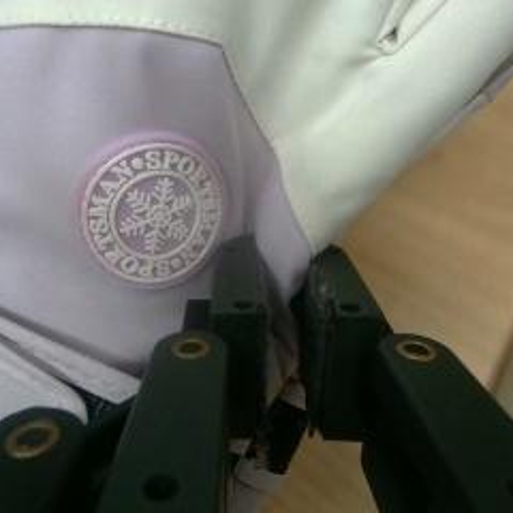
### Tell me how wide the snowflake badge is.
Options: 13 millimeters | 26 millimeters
26 millimeters

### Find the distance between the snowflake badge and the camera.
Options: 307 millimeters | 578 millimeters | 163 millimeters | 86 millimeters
86 millimeters

